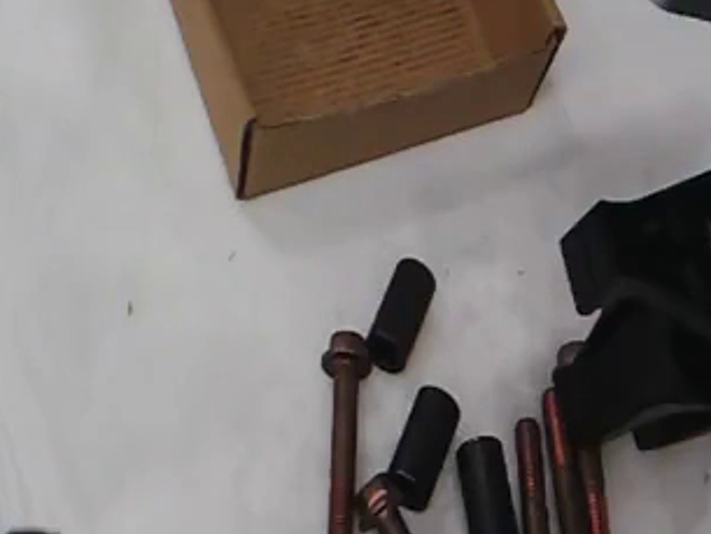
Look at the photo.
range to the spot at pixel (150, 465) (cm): 36.3
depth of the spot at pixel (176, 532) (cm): 35.2
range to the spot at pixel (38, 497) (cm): 35.1
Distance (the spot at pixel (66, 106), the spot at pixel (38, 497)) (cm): 15.8
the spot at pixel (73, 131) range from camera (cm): 42.7
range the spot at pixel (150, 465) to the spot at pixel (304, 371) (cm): 6.2
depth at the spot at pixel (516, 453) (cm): 38.5
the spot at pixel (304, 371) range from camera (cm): 38.9
